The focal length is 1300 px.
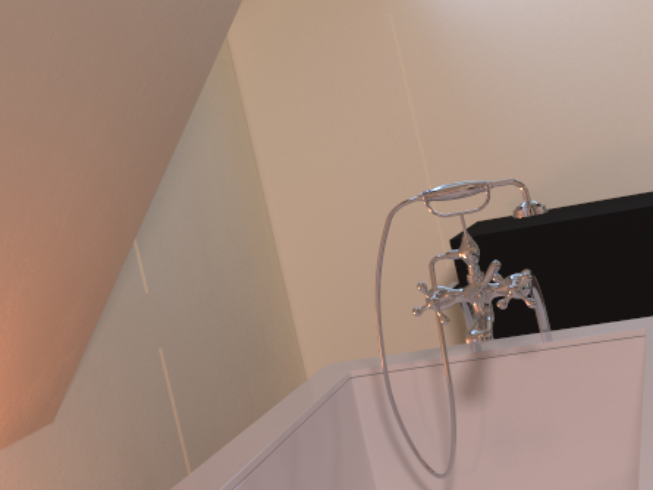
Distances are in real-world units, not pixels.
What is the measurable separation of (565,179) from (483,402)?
2.94 meters

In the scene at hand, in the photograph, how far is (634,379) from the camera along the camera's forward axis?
8.68 ft

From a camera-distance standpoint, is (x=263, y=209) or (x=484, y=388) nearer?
(x=484, y=388)

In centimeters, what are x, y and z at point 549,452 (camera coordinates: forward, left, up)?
(268, -45, -42)

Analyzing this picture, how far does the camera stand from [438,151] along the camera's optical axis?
5633 millimetres

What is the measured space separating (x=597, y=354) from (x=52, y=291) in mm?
1250

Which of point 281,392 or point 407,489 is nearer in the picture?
point 407,489

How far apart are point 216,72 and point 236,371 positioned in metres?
1.34

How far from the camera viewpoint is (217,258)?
507 centimetres

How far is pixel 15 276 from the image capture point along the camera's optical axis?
9.10 ft

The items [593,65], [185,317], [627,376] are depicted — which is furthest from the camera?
[593,65]

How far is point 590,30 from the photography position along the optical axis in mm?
5434

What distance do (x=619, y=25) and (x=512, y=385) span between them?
3.06m

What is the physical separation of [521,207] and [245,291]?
2.91 metres

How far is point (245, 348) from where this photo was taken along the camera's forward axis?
5181 millimetres

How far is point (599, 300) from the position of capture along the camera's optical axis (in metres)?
4.44

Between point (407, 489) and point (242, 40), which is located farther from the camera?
point (242, 40)

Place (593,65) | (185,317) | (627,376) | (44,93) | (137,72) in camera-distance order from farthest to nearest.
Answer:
(593,65), (185,317), (137,72), (627,376), (44,93)

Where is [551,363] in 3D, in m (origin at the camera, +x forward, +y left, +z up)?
(2.70, -0.46, -0.24)

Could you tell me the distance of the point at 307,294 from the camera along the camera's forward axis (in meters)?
5.85

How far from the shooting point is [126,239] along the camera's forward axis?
11.0 feet

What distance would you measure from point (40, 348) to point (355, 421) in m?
0.86

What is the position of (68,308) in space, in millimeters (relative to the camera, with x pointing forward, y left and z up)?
(3190, 635, -157)
